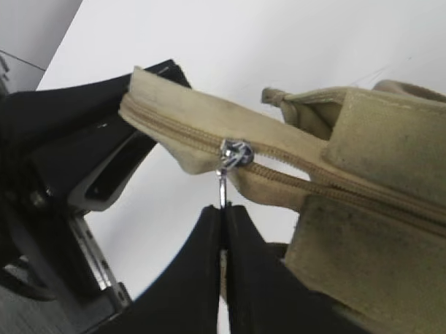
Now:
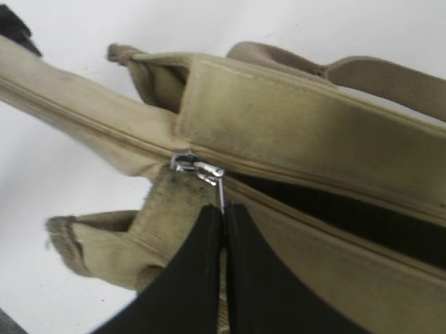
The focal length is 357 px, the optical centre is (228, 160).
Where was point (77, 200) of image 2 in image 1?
hidden
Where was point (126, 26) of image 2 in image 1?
[241, 69]
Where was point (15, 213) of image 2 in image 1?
[139, 242]
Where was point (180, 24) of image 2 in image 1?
[293, 64]
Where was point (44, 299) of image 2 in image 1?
hidden
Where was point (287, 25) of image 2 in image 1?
[408, 57]
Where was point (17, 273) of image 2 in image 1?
hidden
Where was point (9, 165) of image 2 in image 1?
[134, 197]
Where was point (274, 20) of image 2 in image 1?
[393, 53]
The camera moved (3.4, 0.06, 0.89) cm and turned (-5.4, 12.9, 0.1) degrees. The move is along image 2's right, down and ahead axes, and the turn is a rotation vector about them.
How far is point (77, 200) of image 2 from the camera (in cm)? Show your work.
In image 1: hidden, so can't triangulate
Depth by eye: about 40.8 cm
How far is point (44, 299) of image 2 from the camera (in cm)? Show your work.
In image 1: hidden, so can't triangulate
Depth by eye: about 41.0 cm
